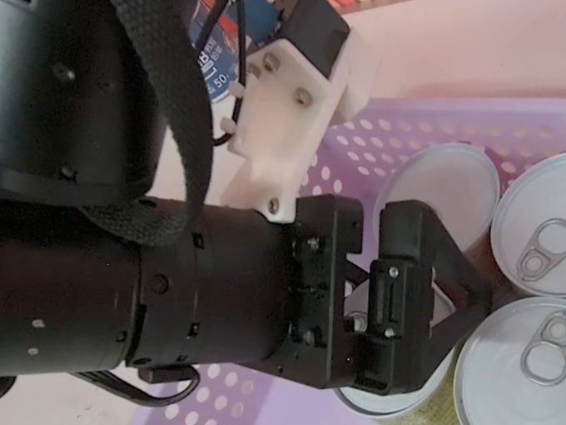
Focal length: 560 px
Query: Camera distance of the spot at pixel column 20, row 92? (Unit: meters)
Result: about 0.15 meters
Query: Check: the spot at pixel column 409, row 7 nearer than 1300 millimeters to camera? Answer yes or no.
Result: yes
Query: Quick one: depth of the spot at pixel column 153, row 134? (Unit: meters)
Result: about 0.17 meters
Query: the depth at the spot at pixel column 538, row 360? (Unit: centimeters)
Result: about 23 centimeters
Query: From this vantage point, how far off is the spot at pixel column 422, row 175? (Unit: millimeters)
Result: about 326 millimeters
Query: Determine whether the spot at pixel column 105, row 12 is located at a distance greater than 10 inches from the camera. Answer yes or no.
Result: no
